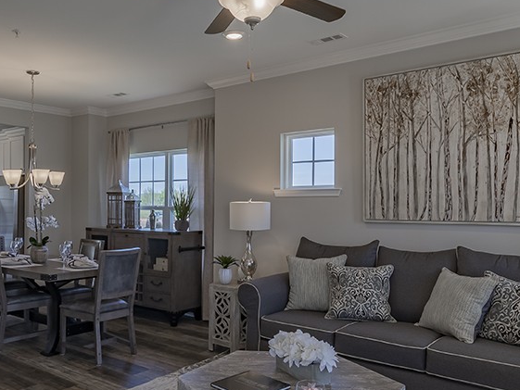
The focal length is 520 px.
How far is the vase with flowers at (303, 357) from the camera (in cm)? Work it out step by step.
Edge pixels: (269, 340), (333, 371)
Actual span ≈ 33.9 cm
Span in the image = √((333 - 269)² + (371 - 340)²) = 71 px
Depth = focal length · actual span / span in the image = 520 · 33.9 / 71 = 248.3 cm
